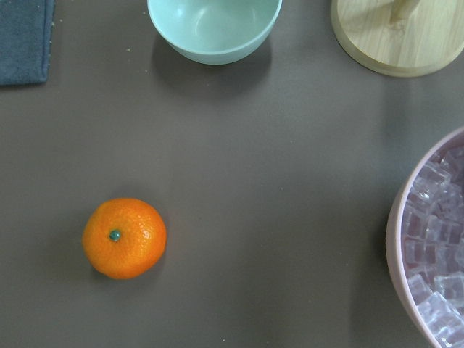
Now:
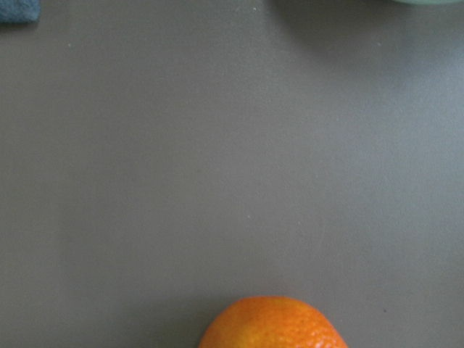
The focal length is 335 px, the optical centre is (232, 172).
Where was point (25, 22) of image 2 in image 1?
[40, 82]
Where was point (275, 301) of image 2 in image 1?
[126, 197]
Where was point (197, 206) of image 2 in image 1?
[109, 164]
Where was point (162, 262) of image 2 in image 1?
[90, 190]
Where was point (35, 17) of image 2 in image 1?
[44, 80]
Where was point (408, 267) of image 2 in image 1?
[214, 195]
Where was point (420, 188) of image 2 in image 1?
[223, 155]
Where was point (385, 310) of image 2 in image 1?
[199, 217]
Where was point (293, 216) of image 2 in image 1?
[155, 169]
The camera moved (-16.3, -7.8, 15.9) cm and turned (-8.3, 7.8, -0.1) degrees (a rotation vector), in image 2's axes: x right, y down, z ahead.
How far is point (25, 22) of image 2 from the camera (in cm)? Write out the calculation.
In image 1: (40, 82)
Lens distortion: small
Without the rotation = (40, 82) rotated by (8.3, -7.8, 0.1) degrees = (-39, 15)
Disparity in x = -39 - 25 = -64 px
Pixels from centre = -39 - 232 = -271 px
Depth = (focal length * move right - pixels from centre * move ahead) / disparity = (335 * (-16.3) - (-271) * 15.9) / (-64) = (-5460.5 - (-4308.9)) / (-64) = -1151.6 / (-64) = 18.0 cm
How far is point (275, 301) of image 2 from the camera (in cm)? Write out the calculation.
In image 1: (126, 197)
Lens distortion: small
Without the rotation = (126, 197) rotated by (8.3, -7.8, 0.1) degrees = (73, 148)
Disparity in x = 73 - 275 = -202 px
Pixels from centre = 73 - 232 = -159 px
Depth = (focal length * move right - pixels from centre * move ahead) / disparity = (335 * (-16.3) - (-159) * 15.9) / (-202) = (-5460.5 - (-2528.1)) / (-202) = -2932.4 / (-202) = 14.5 cm
